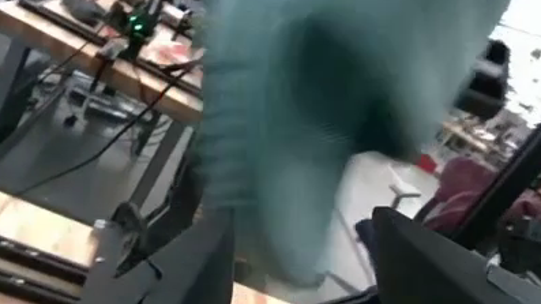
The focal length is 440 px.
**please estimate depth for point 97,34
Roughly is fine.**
Close to 162 cm.

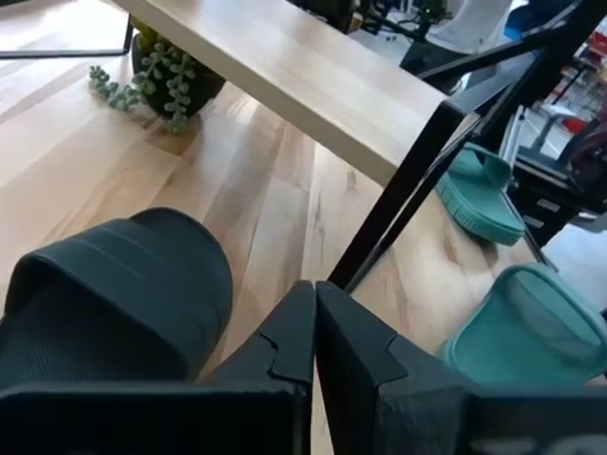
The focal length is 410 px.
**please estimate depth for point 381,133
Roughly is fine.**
Close to 22 cm.

